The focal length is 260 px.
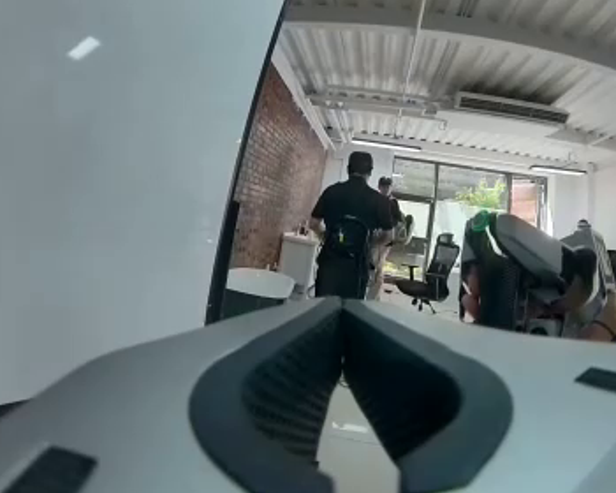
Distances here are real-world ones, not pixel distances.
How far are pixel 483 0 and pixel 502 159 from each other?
3505 millimetres

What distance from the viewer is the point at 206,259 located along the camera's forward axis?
1.905ft

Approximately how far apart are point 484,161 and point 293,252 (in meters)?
3.785

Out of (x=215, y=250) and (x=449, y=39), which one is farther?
(x=449, y=39)

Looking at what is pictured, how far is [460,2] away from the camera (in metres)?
1.340

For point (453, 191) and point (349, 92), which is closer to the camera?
point (349, 92)

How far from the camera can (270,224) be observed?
3338 millimetres

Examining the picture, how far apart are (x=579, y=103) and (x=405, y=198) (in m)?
3.211

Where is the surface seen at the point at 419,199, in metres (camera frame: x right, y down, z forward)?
(2.022, -0.777, 4.503)

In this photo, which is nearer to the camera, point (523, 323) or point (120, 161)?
point (523, 323)

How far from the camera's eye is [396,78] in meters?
2.811

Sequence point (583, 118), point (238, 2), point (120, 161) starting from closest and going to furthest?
point (120, 161) < point (238, 2) < point (583, 118)

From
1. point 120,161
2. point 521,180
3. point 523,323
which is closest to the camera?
point 523,323

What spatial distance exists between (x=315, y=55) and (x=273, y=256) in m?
2.689

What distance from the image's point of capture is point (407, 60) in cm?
236.7

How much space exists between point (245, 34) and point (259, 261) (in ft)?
9.802

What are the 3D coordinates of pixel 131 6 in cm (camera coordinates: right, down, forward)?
(-26.7, -30.8, 23.8)

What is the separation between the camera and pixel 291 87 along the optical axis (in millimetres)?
2871

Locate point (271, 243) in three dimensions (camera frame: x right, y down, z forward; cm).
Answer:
(-46.7, -2.8, 351.4)

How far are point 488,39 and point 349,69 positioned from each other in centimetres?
182.2

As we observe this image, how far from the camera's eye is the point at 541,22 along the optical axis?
1.199 meters

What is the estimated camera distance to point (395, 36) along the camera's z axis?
6.471 feet

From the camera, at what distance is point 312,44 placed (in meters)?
2.440
